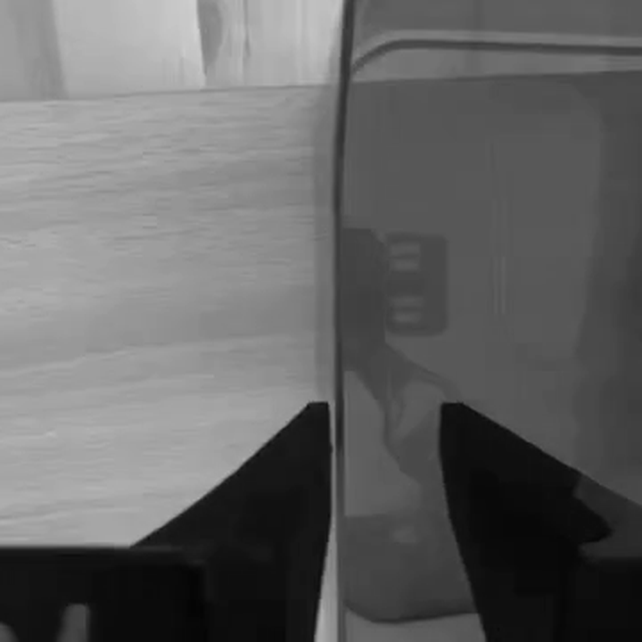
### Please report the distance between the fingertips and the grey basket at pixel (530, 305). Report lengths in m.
about 0.084 m

